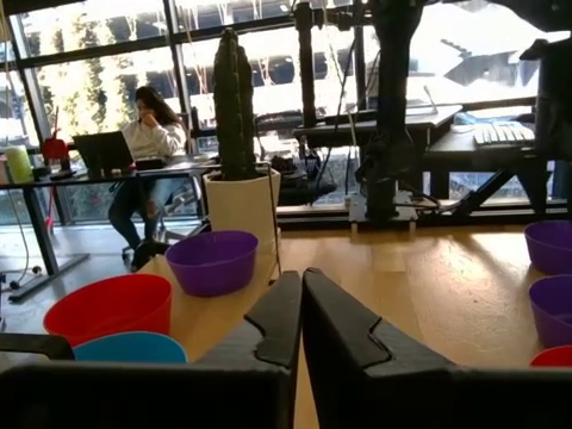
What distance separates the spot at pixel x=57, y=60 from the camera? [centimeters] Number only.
331.2
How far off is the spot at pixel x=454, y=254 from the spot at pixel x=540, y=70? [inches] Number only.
11.0
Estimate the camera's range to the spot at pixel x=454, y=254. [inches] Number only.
24.6
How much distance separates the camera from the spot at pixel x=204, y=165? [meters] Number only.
2.105
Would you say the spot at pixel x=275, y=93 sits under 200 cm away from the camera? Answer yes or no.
no
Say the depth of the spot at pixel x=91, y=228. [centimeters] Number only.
363.3
